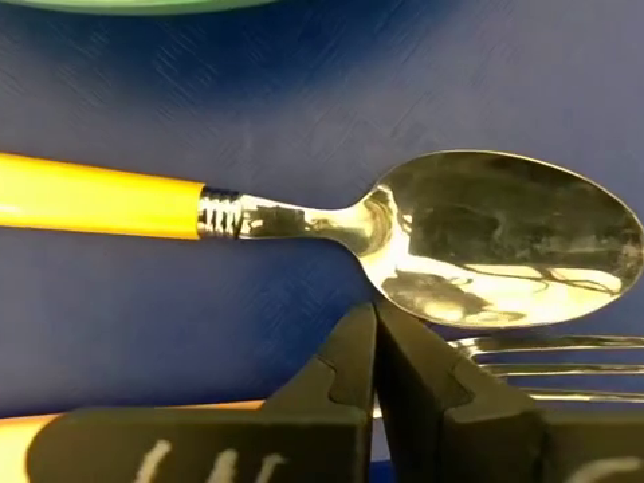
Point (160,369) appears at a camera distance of 10.8 cm.
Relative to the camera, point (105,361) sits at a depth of 10.8 cm.
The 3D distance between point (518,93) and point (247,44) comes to 7.0 cm.
